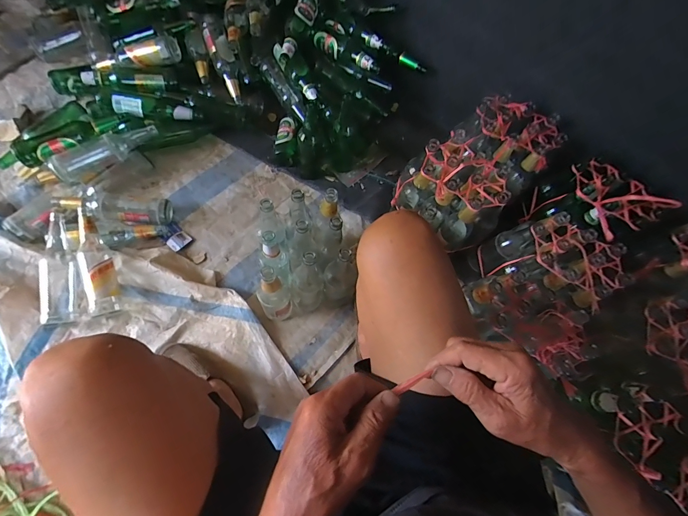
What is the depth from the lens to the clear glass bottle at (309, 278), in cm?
75.5
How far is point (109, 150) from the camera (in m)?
0.870
